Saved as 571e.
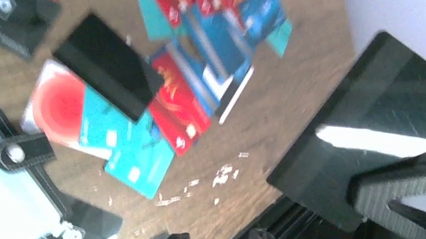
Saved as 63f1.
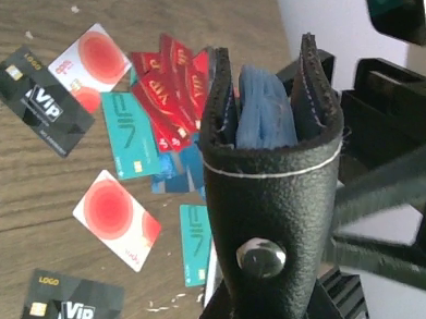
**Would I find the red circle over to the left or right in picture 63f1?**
left

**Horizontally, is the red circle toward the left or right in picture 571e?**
left

